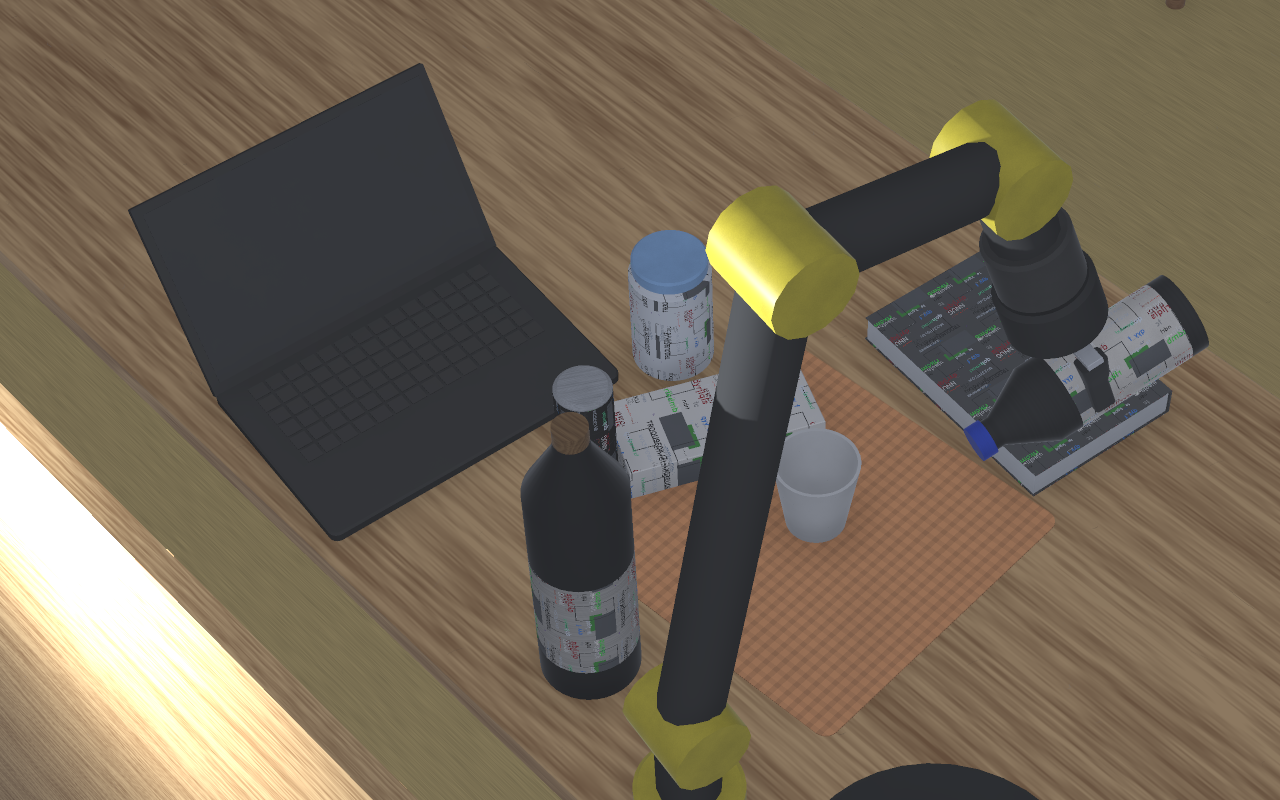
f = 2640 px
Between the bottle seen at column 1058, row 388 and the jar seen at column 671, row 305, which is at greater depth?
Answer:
The jar.
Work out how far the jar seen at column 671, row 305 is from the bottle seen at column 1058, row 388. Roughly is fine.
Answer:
46 centimetres.
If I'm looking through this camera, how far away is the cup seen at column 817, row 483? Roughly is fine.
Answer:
237 centimetres.
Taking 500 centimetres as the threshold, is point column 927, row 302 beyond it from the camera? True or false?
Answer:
False.
